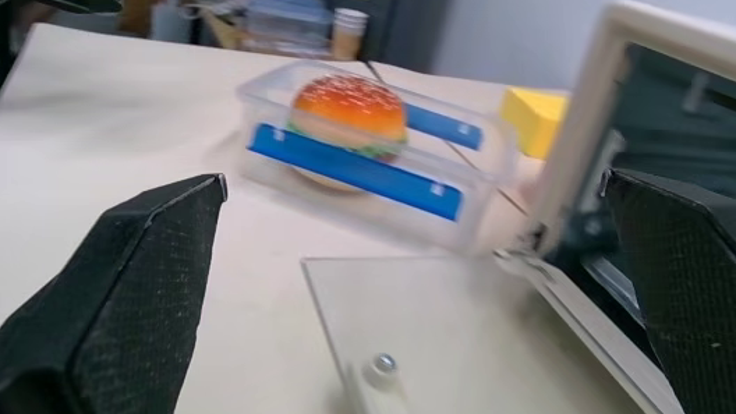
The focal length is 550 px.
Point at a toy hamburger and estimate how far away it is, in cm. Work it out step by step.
Position in the image: (340, 110)
Edges: (299, 95), (406, 131)
Size in the image = sqrt((406 - 299)**2 + (131 - 95)**2) = 113 px
True size ~ 8.7 cm
Distance = focal length * true size / size in the image = 550 * 8.7 / 113 = 42.3 cm
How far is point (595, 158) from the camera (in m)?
0.325
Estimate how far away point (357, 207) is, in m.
0.423
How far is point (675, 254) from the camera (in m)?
0.079
